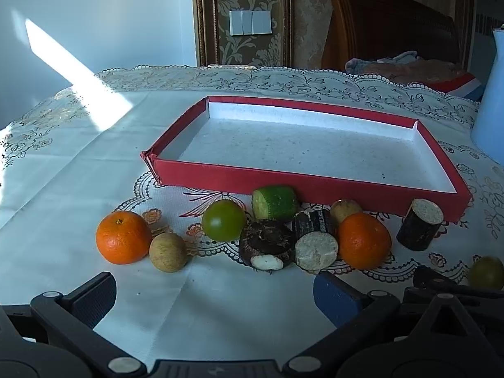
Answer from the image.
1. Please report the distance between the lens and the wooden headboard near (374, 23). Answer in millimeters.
1146 millimeters.
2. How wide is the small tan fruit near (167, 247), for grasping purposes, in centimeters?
2.7 centimeters.
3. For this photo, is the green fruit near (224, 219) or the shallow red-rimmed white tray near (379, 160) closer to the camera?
The green fruit.
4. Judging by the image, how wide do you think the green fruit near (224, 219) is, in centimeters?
3.1 centimeters.
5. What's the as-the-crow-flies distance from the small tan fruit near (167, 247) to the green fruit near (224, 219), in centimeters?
4.8 centimeters.
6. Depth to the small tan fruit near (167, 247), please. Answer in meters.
0.211 meters.
